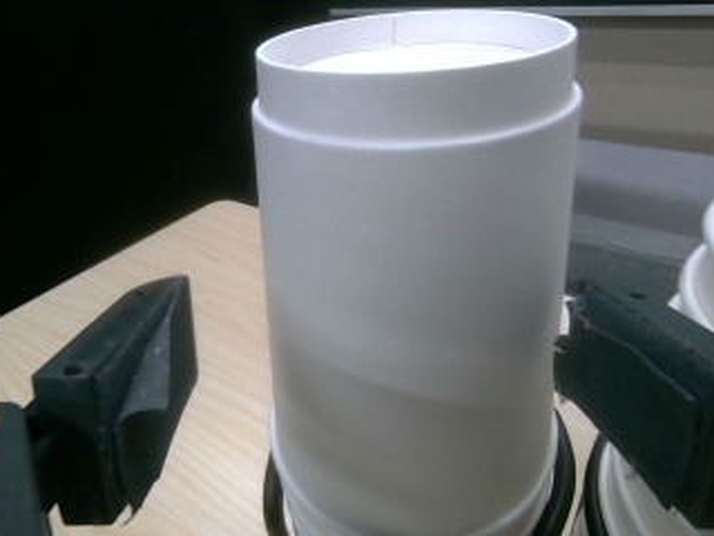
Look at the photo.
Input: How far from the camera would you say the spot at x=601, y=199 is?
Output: 171.1 centimetres
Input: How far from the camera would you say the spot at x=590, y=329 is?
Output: 8.8 centimetres
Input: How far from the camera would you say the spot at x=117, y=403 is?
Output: 6.5 centimetres
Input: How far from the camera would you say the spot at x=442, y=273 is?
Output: 9.9 centimetres
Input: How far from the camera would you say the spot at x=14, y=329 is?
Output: 44.4 centimetres
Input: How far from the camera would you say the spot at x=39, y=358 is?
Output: 40.8 centimetres
